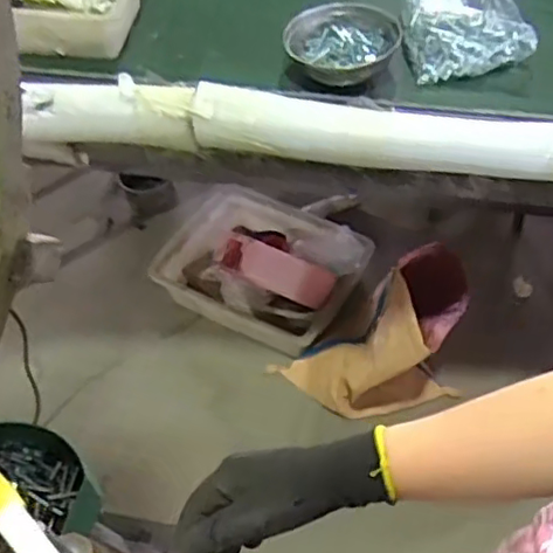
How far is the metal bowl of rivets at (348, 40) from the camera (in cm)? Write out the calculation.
Opposite edges: (282, 46), (400, 46)
Physical span ≈ 15.6 cm
Apparent span = 400 - 282 = 118 px
Focal length ≈ 700 px
Distance = focal length · physical span / apparent span = 700 · 15.6 / 118 = 92.5 cm
